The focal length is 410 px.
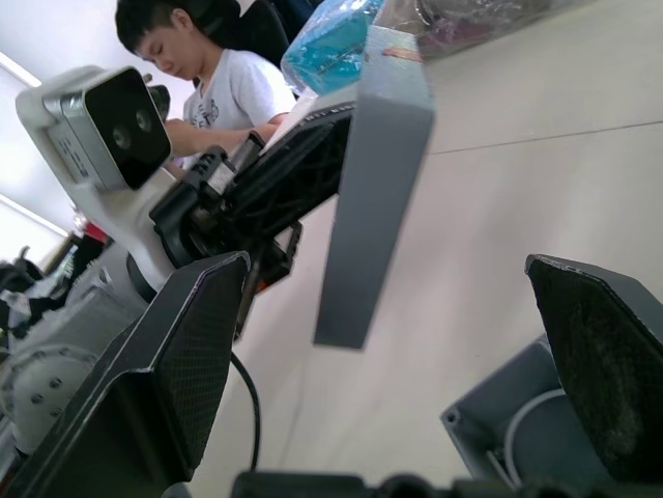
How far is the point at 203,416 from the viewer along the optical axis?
74 mm

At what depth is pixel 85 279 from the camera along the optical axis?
8.69 inches

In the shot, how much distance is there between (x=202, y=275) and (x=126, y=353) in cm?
2.2

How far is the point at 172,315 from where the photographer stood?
0.228ft

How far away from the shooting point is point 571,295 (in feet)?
0.28

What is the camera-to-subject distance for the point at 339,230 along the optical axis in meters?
0.10

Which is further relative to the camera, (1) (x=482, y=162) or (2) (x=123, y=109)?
(1) (x=482, y=162)

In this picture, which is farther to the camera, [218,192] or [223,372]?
[218,192]

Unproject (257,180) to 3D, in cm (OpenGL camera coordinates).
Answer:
(-3.0, 2.7, -16.5)

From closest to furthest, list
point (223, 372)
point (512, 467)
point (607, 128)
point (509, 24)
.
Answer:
point (223, 372)
point (512, 467)
point (607, 128)
point (509, 24)

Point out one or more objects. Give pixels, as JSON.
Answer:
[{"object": "lid", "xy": [373, 188]}]

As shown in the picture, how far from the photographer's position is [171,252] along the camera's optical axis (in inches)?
6.87

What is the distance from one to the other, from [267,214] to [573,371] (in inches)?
5.05

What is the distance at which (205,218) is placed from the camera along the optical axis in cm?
17.1

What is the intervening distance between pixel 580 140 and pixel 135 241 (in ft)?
0.93

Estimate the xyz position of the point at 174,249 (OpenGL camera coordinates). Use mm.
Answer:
(-67, -1, -173)

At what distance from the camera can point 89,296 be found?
0.652ft

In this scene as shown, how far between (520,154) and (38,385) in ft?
1.09
